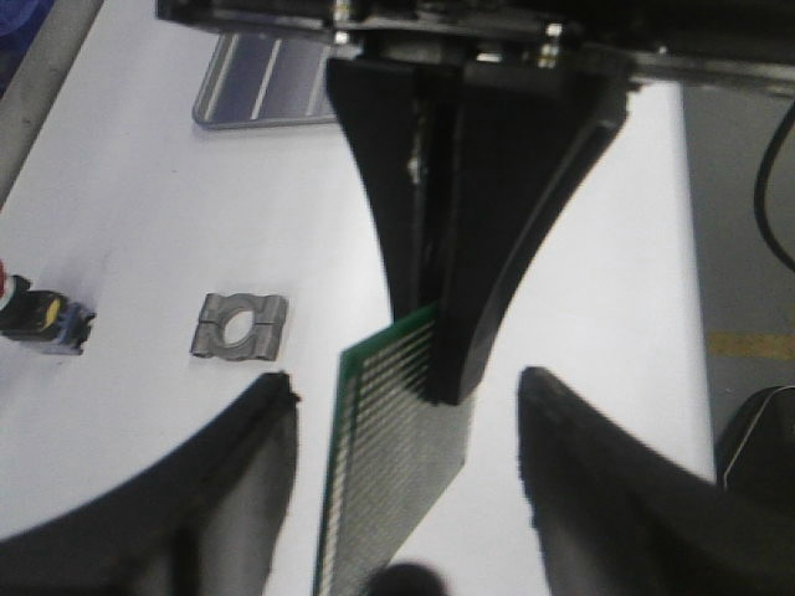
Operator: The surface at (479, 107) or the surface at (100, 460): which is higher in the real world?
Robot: the surface at (479, 107)
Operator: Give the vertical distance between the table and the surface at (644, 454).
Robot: approximately 20.0 centimeters
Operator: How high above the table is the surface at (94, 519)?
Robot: approximately 22.9 centimeters
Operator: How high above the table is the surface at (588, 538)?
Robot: approximately 19.4 centimeters
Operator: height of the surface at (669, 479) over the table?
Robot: approximately 20.6 centimeters
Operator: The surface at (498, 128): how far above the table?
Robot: approximately 21.3 centimeters
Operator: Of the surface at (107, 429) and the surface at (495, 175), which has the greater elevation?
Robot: the surface at (495, 175)
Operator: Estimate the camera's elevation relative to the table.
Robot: approximately 29.3 centimeters
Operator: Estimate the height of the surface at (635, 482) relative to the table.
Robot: approximately 20.7 centimeters
